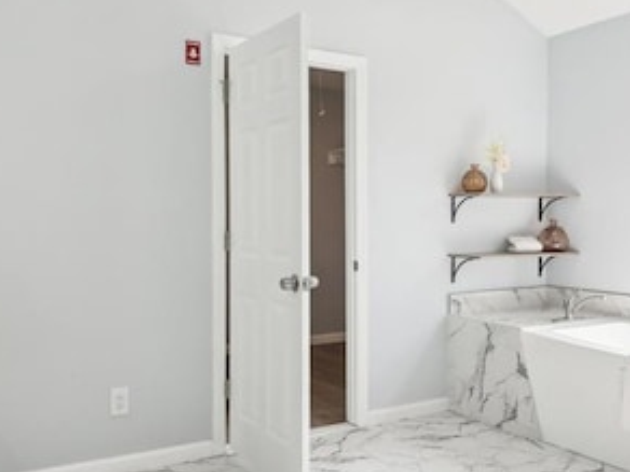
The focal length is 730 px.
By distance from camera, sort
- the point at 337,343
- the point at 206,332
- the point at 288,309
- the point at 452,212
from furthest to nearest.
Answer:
1. the point at 337,343
2. the point at 452,212
3. the point at 206,332
4. the point at 288,309

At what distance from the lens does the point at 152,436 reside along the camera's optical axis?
3457 mm

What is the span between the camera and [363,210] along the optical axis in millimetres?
4010

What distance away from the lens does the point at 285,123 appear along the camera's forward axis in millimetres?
3035

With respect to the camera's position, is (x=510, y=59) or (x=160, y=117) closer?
(x=160, y=117)

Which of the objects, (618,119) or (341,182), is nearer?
(618,119)

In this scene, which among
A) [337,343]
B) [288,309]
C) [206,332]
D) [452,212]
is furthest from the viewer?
[337,343]

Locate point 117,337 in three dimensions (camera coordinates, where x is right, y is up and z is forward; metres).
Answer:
(-0.88, -0.46, 3.38)

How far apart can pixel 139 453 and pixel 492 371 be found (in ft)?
6.15

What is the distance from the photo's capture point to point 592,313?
4.29 meters

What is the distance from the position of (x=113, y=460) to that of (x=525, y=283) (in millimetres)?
2639

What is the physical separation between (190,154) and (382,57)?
4.17 ft

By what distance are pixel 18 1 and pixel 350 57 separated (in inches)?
64.0

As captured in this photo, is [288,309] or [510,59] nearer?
[288,309]

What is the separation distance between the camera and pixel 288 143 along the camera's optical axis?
3014 mm

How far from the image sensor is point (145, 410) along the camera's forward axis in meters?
3.44

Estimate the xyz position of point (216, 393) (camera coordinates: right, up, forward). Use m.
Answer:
(-0.46, -0.76, 3.57)

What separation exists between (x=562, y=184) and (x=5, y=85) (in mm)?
3178

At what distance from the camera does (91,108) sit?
3328 mm

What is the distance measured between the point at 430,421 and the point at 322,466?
0.95 meters

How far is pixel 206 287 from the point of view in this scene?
140 inches

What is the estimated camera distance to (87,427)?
333 cm

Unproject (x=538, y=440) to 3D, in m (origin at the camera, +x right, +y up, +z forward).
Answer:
(1.15, -1.06, 3.65)
